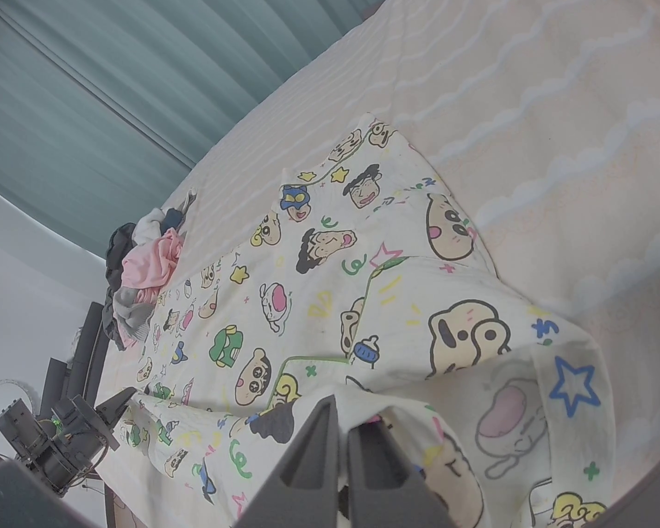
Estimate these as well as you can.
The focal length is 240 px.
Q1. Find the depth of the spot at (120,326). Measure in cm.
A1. Maybe 47.1 cm.

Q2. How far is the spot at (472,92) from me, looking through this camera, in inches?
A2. Estimated at 7.3 in.

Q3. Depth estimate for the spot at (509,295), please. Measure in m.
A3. Approximately 0.096 m.

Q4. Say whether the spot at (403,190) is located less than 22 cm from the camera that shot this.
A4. Yes.

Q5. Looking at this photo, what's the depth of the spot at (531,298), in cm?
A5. Somewhere near 10.3 cm.

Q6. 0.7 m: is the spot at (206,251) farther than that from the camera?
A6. No.

